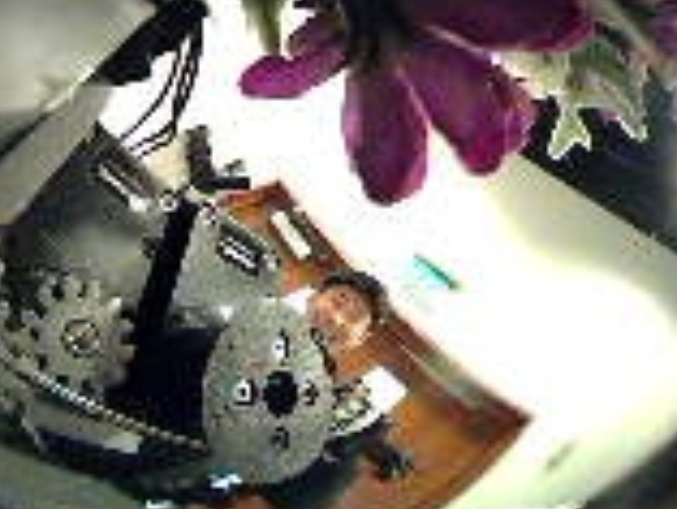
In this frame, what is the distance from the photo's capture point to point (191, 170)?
4.645 ft

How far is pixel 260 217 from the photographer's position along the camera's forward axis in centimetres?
174.9

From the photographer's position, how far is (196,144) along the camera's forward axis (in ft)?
4.346

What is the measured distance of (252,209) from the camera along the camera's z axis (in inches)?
69.32
